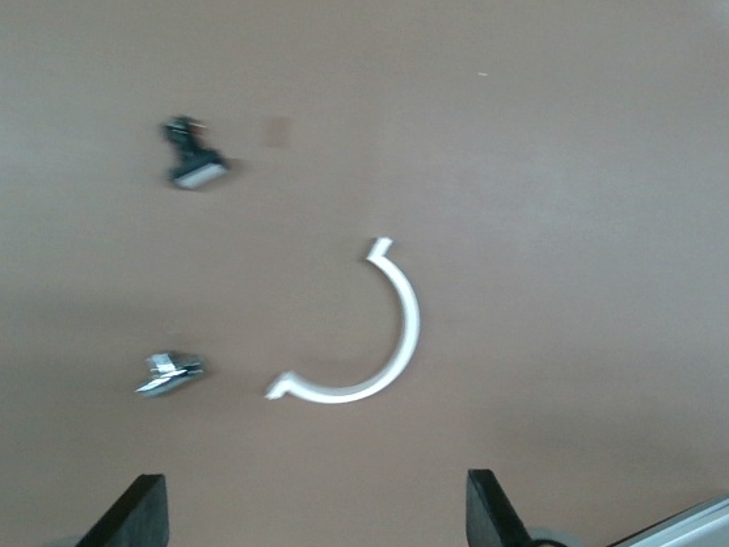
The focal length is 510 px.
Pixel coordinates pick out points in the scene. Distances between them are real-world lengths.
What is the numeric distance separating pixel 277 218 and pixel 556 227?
0.948ft

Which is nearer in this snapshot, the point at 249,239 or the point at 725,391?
the point at 249,239

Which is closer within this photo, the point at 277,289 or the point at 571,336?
the point at 277,289

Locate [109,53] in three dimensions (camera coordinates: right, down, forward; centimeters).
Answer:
(-24.2, -20.9, 47.9)

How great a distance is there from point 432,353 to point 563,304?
0.150 metres

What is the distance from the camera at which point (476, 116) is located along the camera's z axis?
1.707 feet

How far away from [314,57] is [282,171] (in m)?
0.114

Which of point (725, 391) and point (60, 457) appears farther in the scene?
point (725, 391)

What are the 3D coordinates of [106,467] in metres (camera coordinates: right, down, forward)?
(-0.265, 0.199, 0.505)

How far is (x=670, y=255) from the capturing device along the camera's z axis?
552 mm

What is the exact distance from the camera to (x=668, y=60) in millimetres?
537

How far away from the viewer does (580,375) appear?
0.551m

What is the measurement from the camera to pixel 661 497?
571mm

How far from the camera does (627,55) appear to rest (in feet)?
1.747

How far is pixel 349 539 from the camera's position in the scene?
53.7 centimetres

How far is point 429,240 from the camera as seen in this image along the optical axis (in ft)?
1.718

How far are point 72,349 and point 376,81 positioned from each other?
402 millimetres

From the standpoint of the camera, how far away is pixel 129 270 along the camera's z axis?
495 millimetres

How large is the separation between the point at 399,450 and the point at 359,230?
23.7cm

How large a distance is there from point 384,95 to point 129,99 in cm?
24.7

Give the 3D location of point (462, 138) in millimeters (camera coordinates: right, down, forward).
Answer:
(98, -136, 520)
